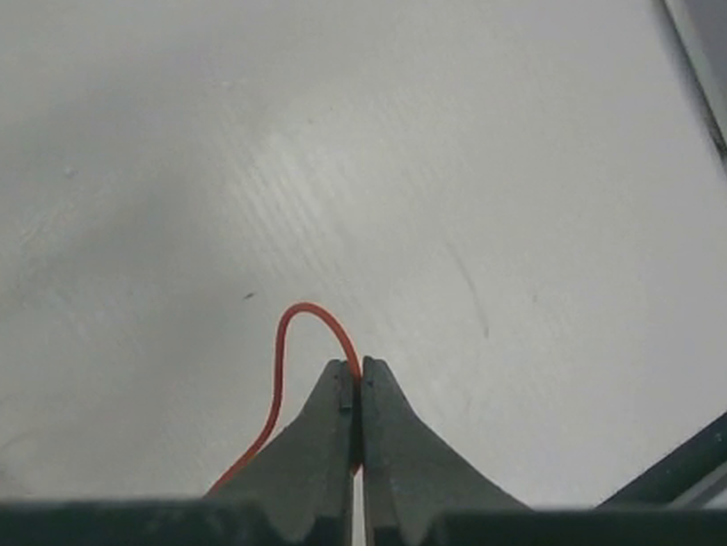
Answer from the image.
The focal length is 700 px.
Q: From the point at (359, 111), how far is the point at (413, 287)? (Unit: m)
A: Approx. 0.077 m
Q: How far away from the viewer does the point at (710, 301) sit? (Unit: m)
A: Approx. 0.338 m
Q: closest to cam between the point at (621, 495) and the point at (79, 495)?
A: The point at (79, 495)
Q: What depth does the camera see the point at (359, 111) at? (Unit: m)
A: Approx. 0.287 m
Q: How much farther into the scene does the point at (605, 244) lie than the point at (75, 417)? (Unit: m)
A: Approx. 0.048 m
Q: Estimate depth: the point at (413, 287). (Unit: m)
A: Approx. 0.300 m
